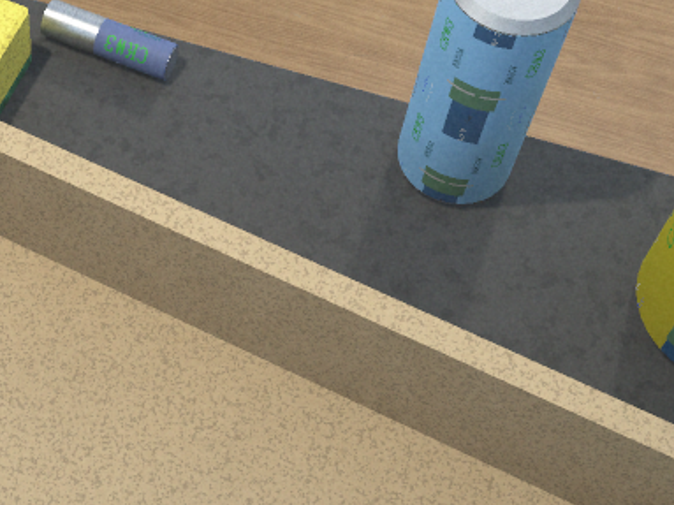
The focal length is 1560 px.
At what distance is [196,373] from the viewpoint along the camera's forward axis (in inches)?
26.03

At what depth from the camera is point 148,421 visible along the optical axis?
25.50 inches

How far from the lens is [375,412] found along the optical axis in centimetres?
66.3

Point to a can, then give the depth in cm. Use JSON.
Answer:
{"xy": [486, 64], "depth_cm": 62.8}

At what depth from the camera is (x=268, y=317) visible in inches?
25.05

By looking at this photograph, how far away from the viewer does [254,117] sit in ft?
2.408

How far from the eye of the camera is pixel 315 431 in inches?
25.80

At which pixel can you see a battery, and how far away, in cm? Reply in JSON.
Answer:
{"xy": [109, 39], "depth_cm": 72.6}

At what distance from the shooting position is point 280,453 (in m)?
0.648

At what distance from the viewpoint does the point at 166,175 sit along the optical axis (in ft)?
2.336
